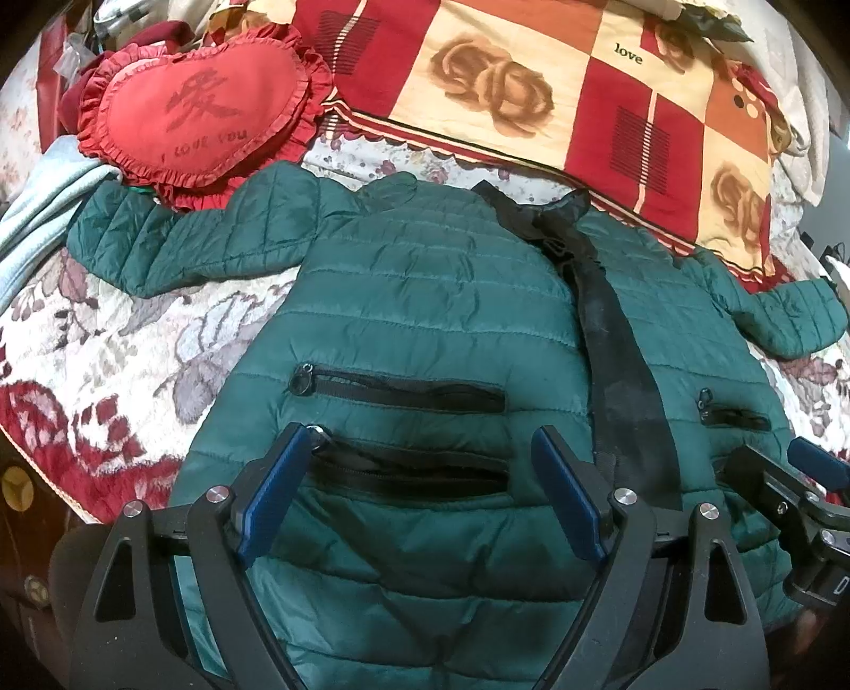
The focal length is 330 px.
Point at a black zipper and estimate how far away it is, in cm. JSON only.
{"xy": [311, 379], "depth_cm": 16.4}
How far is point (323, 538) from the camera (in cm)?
11.8
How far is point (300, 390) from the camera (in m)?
0.161
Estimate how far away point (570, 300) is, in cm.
22.5
